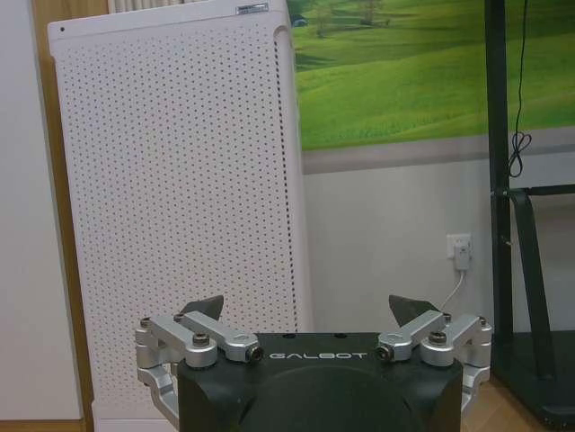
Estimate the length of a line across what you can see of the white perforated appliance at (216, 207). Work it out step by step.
True span ≈ 55.9 cm
Edges: (74, 226), (302, 197)
Span in the image = √((302 − 74)² + (226 − 197)²) = 230 px
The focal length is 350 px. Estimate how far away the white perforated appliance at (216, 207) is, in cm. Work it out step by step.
Distance from the camera = focal length × true span / span in the image = 350 × 55.9 / 230 = 85.1 cm
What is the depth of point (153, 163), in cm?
82.1
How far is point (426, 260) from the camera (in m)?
1.284
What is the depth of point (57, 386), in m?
0.923
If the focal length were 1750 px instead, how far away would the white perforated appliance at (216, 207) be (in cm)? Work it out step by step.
Distance from the camera = focal length × true span / span in the image = 1750 × 55.9 / 230 = 425.3 cm
